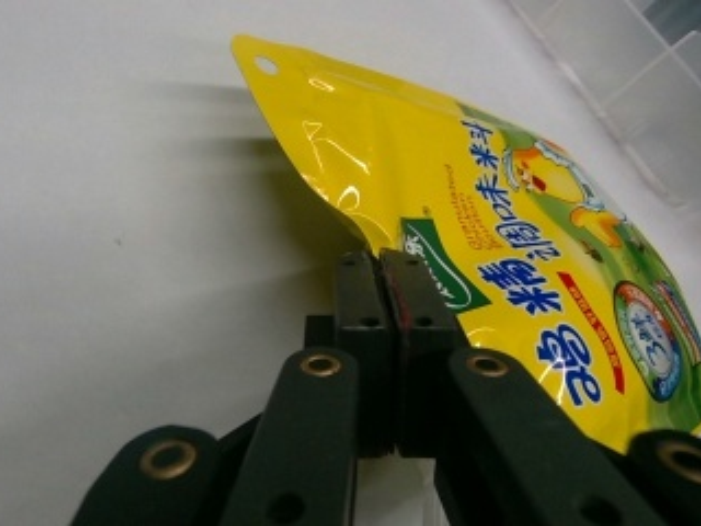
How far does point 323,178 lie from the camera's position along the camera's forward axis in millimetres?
145

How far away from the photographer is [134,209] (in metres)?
0.16

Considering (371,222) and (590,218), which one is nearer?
(371,222)

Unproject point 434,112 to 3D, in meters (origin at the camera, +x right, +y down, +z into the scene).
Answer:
(0.034, -0.062, 0.196)

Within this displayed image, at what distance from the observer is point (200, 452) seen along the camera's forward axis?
5.7cm

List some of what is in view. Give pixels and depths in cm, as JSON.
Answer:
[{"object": "pouch", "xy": [522, 220], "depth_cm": 18.8}, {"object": "bin", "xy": [695, 99], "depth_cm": 36.4}]

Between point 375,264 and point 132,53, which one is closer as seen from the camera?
point 375,264

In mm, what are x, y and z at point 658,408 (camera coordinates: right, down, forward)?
(107, 51, 169)

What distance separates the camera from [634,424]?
0.491 feet

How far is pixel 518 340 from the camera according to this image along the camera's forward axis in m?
0.14

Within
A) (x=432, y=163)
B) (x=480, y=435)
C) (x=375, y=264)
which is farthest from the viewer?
(x=432, y=163)

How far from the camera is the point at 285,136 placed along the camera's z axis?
0.15 metres

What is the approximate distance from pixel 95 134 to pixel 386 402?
5.44 inches

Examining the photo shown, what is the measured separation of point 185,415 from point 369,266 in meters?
0.07

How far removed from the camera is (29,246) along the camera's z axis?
0.13 meters

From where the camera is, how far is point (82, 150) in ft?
0.50

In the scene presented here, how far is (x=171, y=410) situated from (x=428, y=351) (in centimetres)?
8.8
